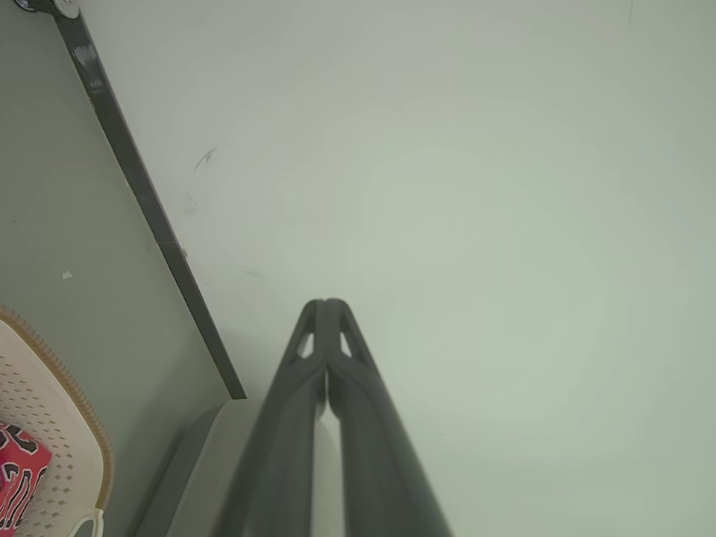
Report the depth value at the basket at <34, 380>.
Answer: The basket at <34, 380> sits about 340 mm away.
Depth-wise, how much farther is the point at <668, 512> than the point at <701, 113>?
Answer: 380 mm behind.
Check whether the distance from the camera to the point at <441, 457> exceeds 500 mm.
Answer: Yes.
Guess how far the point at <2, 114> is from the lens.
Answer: It's 434 mm away.
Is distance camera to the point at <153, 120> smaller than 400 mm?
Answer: No.
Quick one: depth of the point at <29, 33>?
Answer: 477 mm.
